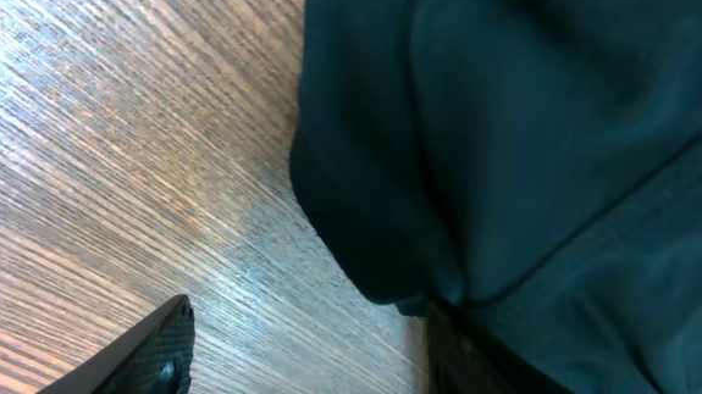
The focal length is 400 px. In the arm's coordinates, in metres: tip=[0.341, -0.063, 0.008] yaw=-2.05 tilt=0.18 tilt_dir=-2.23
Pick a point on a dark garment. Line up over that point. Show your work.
Dark garment: pixel (497, 161)
Going straight down, the gripper lands at: (295, 258)
Offset right in the image ≈ 0.054 m
Offset up in the image ≈ 0.029 m
Image right, in the arm's axes = (cos(yaw), sin(yaw)) = (cos(-2.05), sin(-2.05)) = (-0.461, -0.887)
Image up, in the arm's axes = (-sin(yaw), cos(yaw)) = (0.887, -0.461)
Move = offset right × image right + offset up × image up = 0.054 × (-0.461, -0.887) + 0.029 × (0.887, -0.461) = (0.001, -0.061) m
Target = tip + move = (0.341, -0.063) + (0.001, -0.061) = (0.342, -0.124) m
Distance to move = √(0.001² + (-0.061)²) = 0.061 m
Lined up before the move (within 0.02 m)? 0.061 ≥ 0.02, so no
